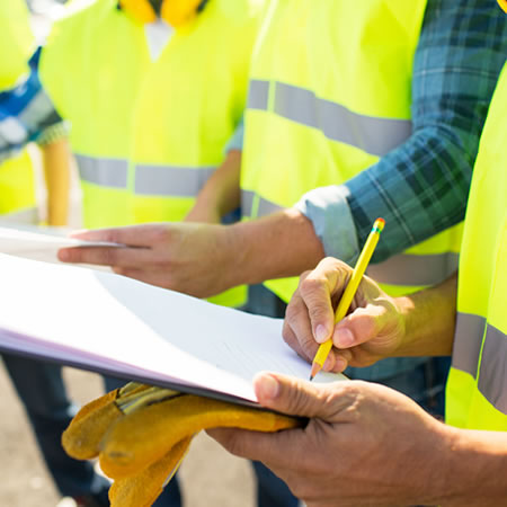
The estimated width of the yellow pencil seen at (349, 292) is 8mm.
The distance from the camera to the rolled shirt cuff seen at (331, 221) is 926mm.
